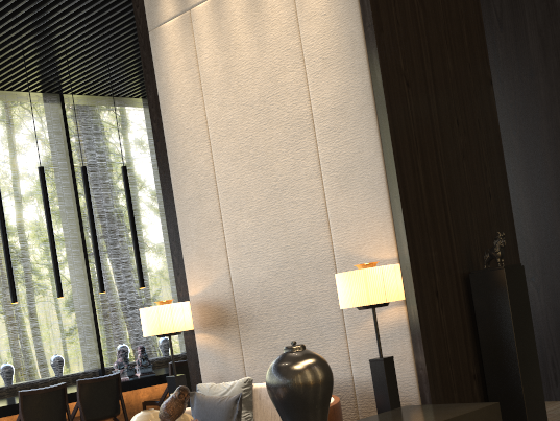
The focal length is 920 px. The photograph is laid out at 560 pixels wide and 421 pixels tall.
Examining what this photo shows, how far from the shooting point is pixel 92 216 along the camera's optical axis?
9.02 meters

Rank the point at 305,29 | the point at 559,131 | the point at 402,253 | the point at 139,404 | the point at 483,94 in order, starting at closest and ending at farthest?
the point at 402,253
the point at 305,29
the point at 483,94
the point at 559,131
the point at 139,404

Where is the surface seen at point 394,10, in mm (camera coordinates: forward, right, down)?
(5896, 683, -1195)

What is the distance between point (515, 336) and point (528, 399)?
389 millimetres

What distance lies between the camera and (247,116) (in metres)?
6.45

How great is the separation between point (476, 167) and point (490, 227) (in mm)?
401

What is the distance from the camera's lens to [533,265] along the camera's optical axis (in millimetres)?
8365

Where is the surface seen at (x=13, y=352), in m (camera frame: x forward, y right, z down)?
(9.44, -2.81, 1.48)

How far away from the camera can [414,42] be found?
6.00m

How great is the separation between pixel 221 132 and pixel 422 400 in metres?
2.37

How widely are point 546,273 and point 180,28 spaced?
3.82 meters

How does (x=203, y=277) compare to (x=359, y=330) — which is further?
(x=203, y=277)

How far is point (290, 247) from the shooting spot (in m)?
6.22

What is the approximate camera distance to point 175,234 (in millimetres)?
6992

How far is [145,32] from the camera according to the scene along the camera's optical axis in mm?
7151

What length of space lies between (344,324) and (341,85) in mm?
1491

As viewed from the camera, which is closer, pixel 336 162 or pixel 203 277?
pixel 336 162

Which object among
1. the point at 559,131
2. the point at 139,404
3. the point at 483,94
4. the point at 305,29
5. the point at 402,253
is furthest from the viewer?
the point at 139,404

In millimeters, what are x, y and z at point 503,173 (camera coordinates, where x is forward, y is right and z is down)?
(6511, 1495, -232)

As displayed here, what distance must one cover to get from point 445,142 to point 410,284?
1023 millimetres

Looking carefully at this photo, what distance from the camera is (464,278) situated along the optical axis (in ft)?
19.5

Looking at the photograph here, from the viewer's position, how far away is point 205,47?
6.71m

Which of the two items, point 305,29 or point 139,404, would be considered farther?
point 139,404
